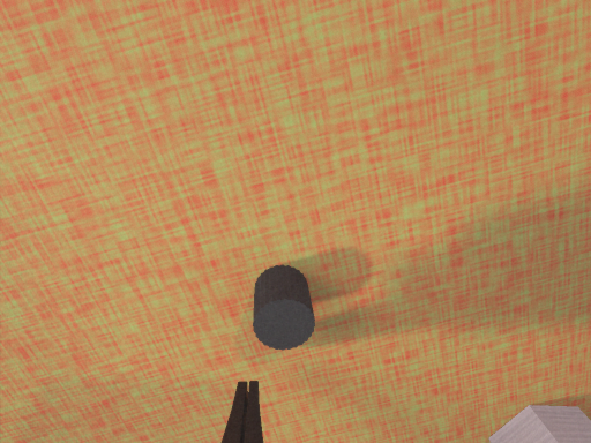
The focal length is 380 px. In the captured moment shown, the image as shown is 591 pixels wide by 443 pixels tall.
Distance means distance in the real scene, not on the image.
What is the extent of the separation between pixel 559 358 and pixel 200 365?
0.446 feet

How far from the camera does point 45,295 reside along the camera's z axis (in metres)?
0.119

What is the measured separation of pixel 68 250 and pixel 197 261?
0.038m

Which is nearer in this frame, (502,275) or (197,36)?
(197,36)

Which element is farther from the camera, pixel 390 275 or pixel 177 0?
pixel 390 275

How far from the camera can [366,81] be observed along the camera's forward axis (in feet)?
0.336

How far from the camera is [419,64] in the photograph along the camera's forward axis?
10.2 centimetres

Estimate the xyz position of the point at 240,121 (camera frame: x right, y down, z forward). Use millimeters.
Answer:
(-15, -27, 104)

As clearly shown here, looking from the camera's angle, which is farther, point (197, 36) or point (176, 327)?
point (176, 327)

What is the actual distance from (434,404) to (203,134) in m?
0.134

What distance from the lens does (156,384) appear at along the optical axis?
0.136 meters

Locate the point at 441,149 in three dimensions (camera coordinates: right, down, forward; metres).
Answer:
(0.043, -0.021, 0.111)

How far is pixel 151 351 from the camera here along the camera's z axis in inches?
5.14

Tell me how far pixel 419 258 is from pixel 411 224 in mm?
13

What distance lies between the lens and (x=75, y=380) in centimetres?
13.3

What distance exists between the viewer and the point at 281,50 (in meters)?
0.098

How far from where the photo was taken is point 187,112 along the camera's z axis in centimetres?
10.2
